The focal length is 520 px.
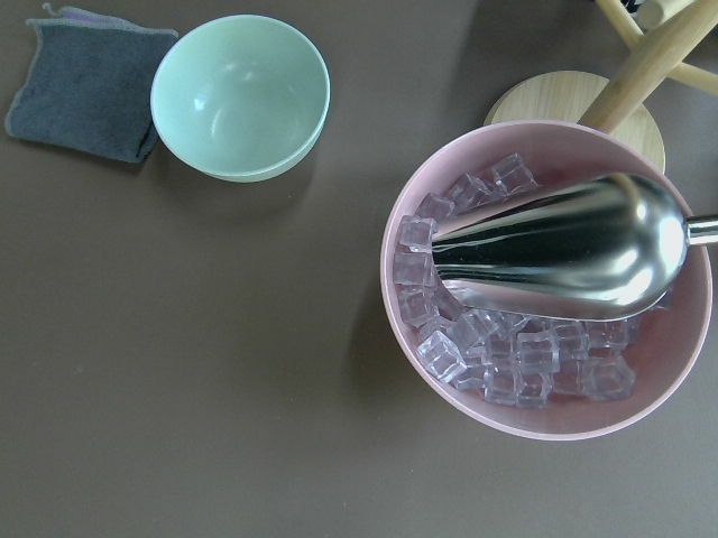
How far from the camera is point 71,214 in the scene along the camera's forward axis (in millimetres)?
427

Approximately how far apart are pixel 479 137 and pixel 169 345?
0.906 ft

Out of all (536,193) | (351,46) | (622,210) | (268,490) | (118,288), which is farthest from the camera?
(351,46)

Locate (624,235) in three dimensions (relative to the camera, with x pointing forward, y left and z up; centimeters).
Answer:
(29.7, -15.1, 1.8)

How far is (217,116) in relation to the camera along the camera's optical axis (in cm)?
42.8

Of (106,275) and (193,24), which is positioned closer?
(106,275)

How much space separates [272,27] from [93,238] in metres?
0.221

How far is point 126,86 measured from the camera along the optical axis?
1.456ft

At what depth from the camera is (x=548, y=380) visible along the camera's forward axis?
34.1 centimetres

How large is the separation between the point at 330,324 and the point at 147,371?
145 mm

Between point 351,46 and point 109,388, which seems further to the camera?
point 351,46

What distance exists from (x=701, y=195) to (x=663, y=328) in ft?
0.516

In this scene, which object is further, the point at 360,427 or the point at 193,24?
the point at 193,24

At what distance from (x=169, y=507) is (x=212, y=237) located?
0.673 ft

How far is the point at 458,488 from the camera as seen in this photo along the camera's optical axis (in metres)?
0.376

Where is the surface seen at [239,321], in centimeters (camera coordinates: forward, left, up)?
(40.6, 9.5, -4.2)

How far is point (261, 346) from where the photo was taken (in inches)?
15.80

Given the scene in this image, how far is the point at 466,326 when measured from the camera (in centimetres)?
34.3

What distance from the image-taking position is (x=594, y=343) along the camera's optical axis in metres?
0.340

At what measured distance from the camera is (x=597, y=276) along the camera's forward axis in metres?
0.301

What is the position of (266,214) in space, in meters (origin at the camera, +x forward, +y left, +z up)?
(0.425, 0.077, 0.043)

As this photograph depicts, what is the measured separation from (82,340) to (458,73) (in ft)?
1.245

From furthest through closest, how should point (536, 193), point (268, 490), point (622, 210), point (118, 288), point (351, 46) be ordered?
point (351, 46), point (118, 288), point (268, 490), point (536, 193), point (622, 210)
